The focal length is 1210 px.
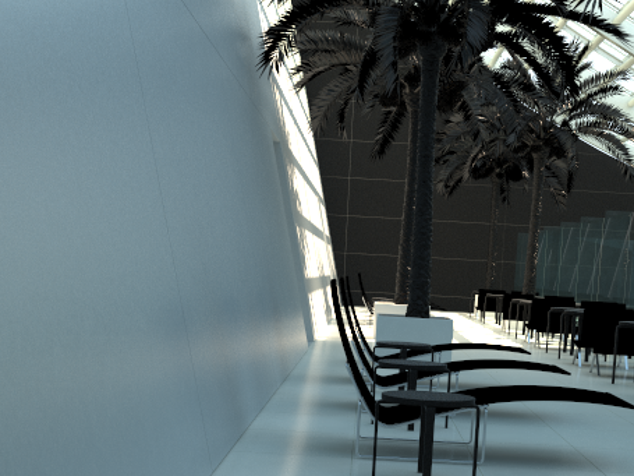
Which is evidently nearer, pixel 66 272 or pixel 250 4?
pixel 66 272

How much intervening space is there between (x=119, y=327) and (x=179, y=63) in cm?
406

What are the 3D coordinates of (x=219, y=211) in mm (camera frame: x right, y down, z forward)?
(-768, -196, 9788)

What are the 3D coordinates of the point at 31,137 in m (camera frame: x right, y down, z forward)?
(-1.00, -0.34, 4.40)

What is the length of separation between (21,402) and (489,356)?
1558 centimetres

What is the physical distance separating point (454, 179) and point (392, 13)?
80.7ft

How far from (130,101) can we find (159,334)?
1.28 metres

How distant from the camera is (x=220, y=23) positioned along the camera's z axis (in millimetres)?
13020

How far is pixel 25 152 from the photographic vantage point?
4.29 m

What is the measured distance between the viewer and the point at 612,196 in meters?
40.7

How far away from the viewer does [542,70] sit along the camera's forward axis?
17.4 m

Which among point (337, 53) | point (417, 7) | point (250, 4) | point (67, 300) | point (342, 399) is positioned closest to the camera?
point (67, 300)

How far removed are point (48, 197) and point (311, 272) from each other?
18858mm

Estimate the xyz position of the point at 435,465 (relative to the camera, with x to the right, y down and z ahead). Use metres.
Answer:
(0.76, 1.45, 7.70)

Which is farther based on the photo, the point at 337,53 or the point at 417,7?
the point at 337,53

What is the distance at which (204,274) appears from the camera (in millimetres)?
8212

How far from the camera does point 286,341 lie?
46.7ft

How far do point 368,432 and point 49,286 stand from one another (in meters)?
5.28

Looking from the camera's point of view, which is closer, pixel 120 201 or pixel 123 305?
pixel 123 305

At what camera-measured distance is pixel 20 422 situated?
3590mm

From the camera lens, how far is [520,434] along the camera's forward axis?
946 cm

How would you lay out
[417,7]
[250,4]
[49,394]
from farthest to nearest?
1. [250,4]
2. [417,7]
3. [49,394]

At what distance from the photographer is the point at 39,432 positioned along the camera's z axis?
12.3 ft
